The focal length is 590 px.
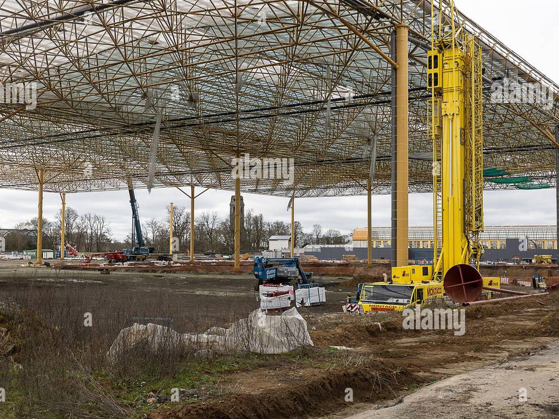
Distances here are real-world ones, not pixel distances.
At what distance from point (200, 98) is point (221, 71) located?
5643 mm

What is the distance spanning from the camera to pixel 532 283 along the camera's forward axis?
1447 inches

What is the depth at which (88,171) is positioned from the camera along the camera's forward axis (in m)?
61.5

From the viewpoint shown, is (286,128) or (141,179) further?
(141,179)

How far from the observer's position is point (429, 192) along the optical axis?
7619 cm

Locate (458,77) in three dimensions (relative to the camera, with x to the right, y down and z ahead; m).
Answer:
(5.81, -4.29, 19.18)

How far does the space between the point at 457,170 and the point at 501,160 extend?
125ft

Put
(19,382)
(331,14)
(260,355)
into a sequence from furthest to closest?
1. (331,14)
2. (260,355)
3. (19,382)

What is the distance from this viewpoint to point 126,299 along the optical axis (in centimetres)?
2066

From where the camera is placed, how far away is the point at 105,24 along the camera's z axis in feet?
77.3

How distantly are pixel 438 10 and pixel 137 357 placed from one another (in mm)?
17120

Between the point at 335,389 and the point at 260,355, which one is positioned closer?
the point at 335,389

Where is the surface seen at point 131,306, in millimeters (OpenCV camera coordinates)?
(-3713, 2423, 14652)

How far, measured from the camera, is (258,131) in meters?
43.0

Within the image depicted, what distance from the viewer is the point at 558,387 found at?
29.1ft

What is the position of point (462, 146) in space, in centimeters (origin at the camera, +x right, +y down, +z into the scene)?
(594, -204, 1923)

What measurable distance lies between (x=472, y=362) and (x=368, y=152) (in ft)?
120

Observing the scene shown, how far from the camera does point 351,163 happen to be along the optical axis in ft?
179

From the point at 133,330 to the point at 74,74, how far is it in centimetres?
2514

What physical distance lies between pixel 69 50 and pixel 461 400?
2458 centimetres

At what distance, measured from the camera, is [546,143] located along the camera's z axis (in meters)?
45.1

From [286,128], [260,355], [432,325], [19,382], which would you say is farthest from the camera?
[286,128]

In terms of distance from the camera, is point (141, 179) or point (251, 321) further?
point (141, 179)
